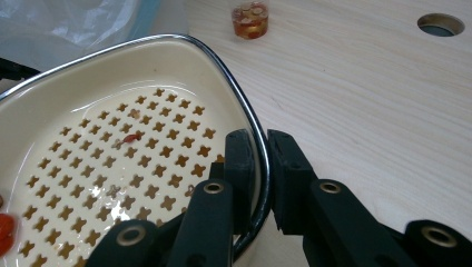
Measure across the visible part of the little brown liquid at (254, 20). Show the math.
Physical size ≈ 4.7 cm
Opposite edges: (233, 20), (267, 20)
Size in pixels = 267 - 233 = 34 px
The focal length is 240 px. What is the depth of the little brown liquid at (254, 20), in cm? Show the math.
Distance from the camera = focal length × physical size / size in pixels = 240 × 4.7 / 34 = 33.2 cm
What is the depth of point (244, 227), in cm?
7.6
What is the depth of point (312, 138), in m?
0.24
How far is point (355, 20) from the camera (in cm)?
33.3
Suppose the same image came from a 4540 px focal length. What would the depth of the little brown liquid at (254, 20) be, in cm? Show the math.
Distance from the camera = focal length × physical size / size in pixels = 4540 × 4.7 / 34 = 627.6 cm
